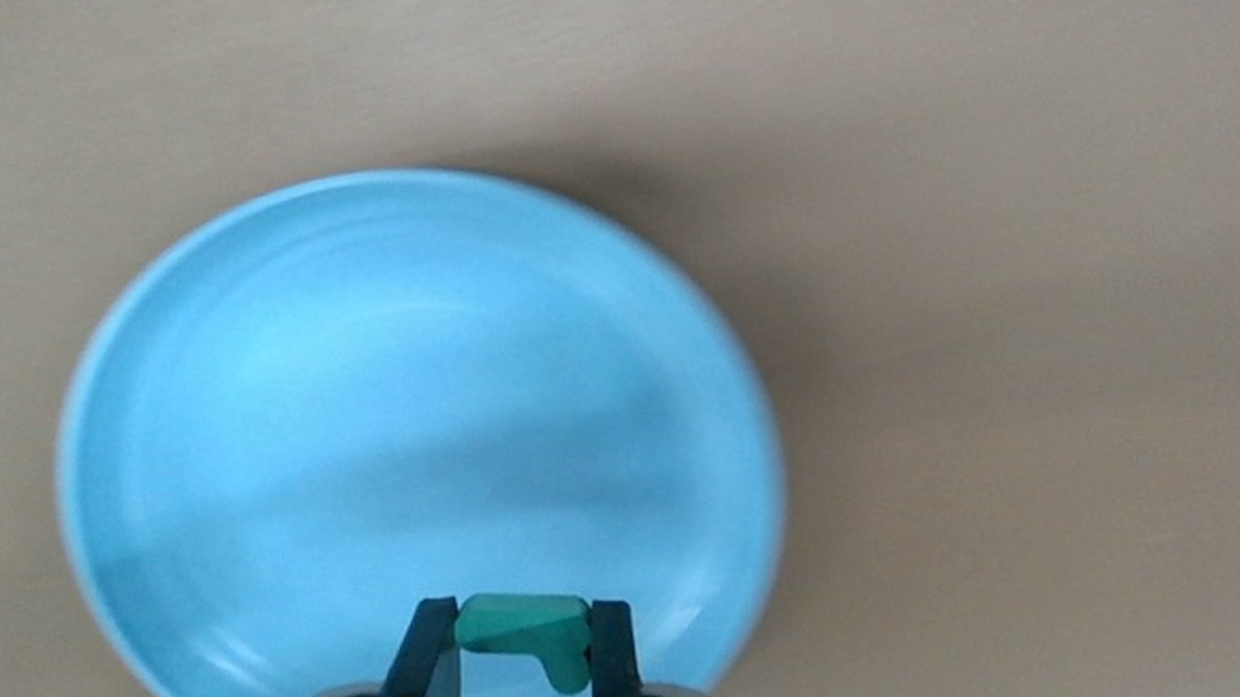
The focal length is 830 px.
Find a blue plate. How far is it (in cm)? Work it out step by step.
Pixel: (388, 390)
Endpoints: (60, 487), (764, 401)
Span in pixels = √((764 − 60)² + (487 − 401)²) = 709 px
True span ≈ 19.2 cm
Distance = focal length × true span / span in pixels = 830 × 19.2 / 709 = 22.5 cm
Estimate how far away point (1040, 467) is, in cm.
25.9
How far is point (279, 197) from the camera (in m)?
0.203
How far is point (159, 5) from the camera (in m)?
0.212
